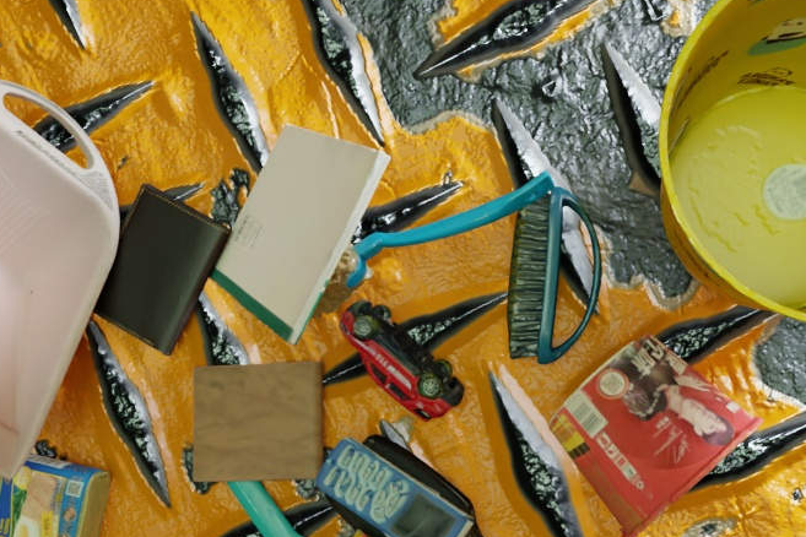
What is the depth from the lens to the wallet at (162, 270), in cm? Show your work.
Edge pixels: (187, 205), (124, 331)
True span parallel to the image plane ≈ 12.1 cm
Span in pixels = √((187 - 124)² + (331 - 205)²) = 141 px
Focal length ≈ 1130 px
Distance = focal length × true span / span in pixels = 1130 × 12.1 / 141 = 97.0 cm
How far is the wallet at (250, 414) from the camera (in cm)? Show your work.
Edge pixels: (193, 422), (322, 422)
True span parallel to the image plane ≈ 10.9 cm
Span in pixels = 322 - 193 = 129 px
Distance = focal length × true span / span in pixels = 1130 × 10.9 / 129 = 95.5 cm
